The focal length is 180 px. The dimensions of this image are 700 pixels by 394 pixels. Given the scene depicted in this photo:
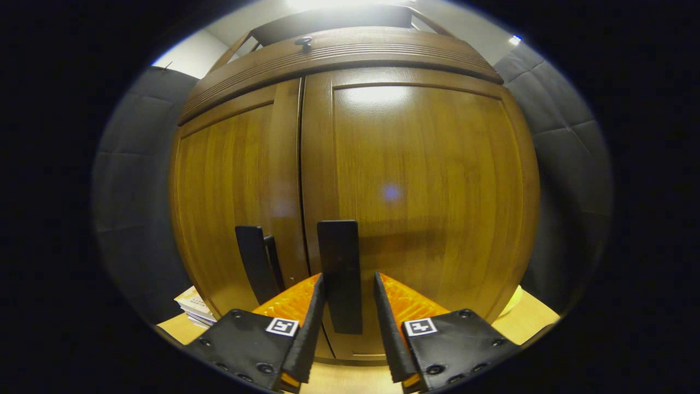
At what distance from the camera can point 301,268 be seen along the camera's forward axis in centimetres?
15.4

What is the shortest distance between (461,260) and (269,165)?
0.223 meters

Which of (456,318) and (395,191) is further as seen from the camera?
(395,191)

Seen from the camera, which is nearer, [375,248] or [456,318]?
[456,318]

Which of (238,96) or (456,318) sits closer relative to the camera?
(456,318)

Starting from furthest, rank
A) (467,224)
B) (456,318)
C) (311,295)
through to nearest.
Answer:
(467,224), (311,295), (456,318)

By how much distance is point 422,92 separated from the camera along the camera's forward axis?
13.6 cm

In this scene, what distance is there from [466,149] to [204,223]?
0.326 meters

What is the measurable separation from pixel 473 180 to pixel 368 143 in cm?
10.7

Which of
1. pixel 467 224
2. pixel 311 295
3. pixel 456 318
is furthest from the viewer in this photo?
pixel 467 224

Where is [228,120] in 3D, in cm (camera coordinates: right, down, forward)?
(-15.9, -11.8, 16.3)

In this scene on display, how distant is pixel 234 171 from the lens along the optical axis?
16.5 centimetres

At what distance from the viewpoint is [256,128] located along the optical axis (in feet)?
0.522

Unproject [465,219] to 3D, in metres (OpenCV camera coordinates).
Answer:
(0.108, 0.020, 0.140)

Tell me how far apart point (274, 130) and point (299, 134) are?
3.2 centimetres

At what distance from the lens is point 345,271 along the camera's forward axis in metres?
0.127

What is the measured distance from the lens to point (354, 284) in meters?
0.127

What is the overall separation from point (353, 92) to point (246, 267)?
0.217 meters

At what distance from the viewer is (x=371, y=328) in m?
0.152

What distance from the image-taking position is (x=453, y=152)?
0.137 meters

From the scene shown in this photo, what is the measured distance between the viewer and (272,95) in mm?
155

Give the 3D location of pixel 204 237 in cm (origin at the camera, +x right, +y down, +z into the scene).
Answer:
(-20.7, 5.8, 17.8)
